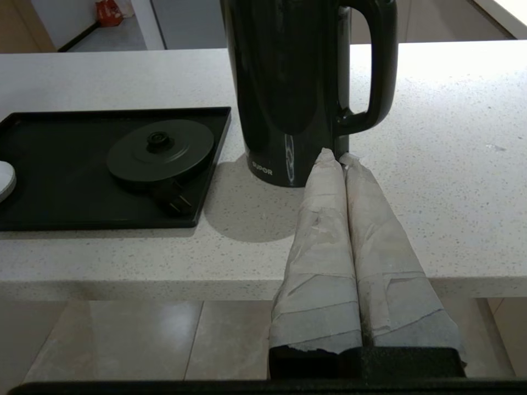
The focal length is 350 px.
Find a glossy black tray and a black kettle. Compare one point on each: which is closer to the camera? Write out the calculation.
Glossy black tray: at (59, 180), depth ≈ 45.3 cm
Black kettle: at (295, 82), depth ≈ 34.0 cm
Compare the depths: 34.0 < 45.3
Closer to the camera: black kettle
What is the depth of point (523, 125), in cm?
50.7
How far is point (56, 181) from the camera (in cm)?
45.1
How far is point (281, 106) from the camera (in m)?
0.359
